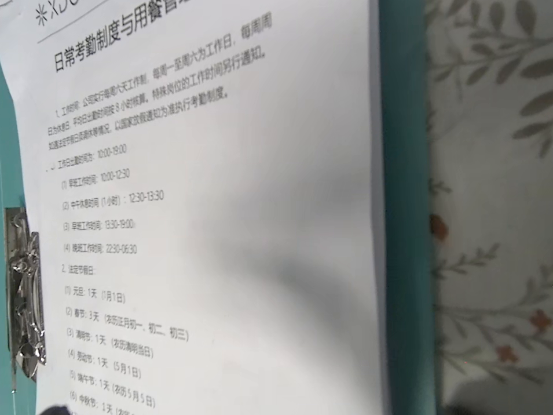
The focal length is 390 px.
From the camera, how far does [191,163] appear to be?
0.13 metres

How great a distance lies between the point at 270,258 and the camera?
0.379 feet

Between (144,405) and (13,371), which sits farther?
(13,371)

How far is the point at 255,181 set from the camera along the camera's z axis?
0.12 m

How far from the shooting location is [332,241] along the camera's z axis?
0.10 metres

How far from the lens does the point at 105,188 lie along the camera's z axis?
0.16m

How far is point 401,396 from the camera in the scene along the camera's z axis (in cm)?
10.1

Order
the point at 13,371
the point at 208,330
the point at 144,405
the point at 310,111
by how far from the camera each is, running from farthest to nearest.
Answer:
the point at 13,371, the point at 144,405, the point at 208,330, the point at 310,111

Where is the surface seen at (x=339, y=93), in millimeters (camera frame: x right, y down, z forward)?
(16, -28, 102)

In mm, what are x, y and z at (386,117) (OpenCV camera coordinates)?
(28, -22, 102)

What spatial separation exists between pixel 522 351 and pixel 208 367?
91 mm

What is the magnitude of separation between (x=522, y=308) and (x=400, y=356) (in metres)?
0.03

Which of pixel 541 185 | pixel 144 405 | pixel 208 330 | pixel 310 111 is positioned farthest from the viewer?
pixel 144 405

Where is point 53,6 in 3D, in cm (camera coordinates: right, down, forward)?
(-10.8, -9.1, 18.3)

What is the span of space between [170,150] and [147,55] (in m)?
0.04

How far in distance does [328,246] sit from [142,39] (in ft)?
0.33

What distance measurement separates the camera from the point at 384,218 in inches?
4.03

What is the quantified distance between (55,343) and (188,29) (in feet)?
0.53

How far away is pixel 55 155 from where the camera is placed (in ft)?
0.61

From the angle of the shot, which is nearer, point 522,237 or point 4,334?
point 522,237

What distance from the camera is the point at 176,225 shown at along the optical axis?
5.42 inches

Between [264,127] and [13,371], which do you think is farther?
[13,371]

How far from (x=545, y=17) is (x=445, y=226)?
0.05m
